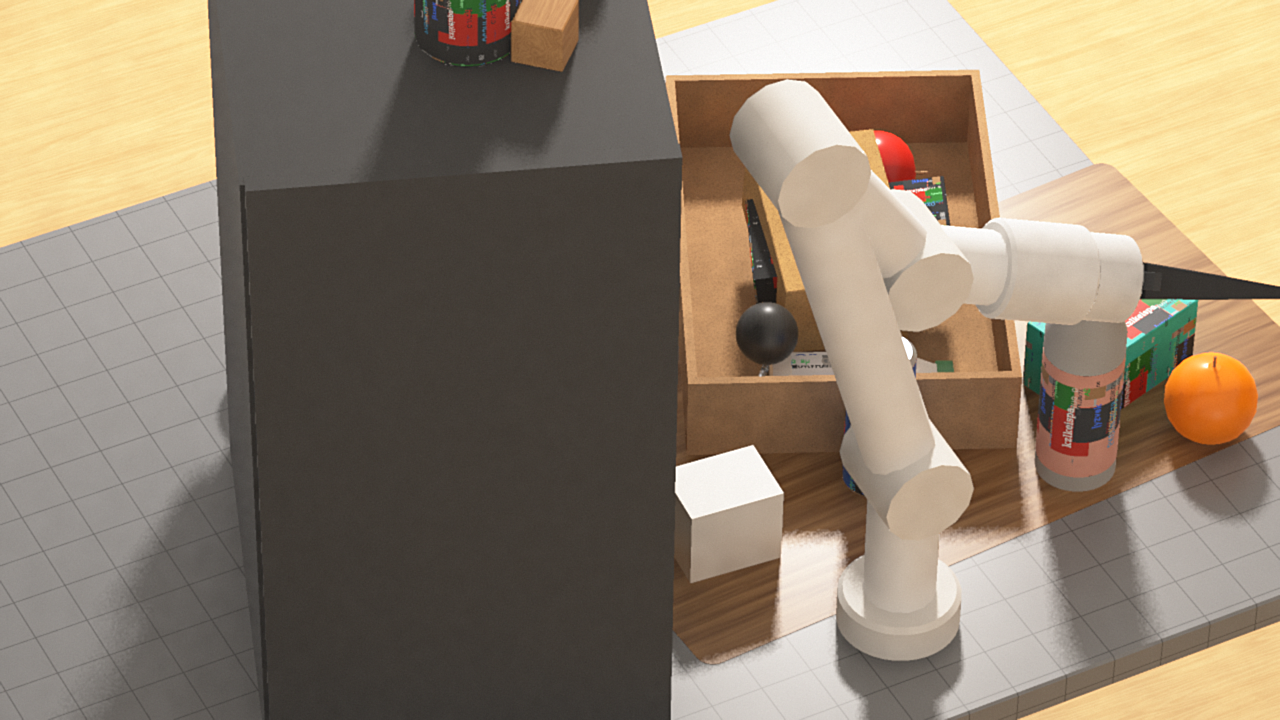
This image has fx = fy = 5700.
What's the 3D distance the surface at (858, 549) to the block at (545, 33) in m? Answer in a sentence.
The estimated distance from the block at (545, 33) to the surface at (858, 549) is 0.64 meters.
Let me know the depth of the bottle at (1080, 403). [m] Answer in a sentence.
The camera sees the bottle at (1080, 403) at a depth of 4.38 meters.
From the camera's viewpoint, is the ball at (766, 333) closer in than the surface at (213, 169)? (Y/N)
Y.
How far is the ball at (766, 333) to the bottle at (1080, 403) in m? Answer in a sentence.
The direct distance between the ball at (766, 333) and the bottle at (1080, 403) works out to 0.25 meters.
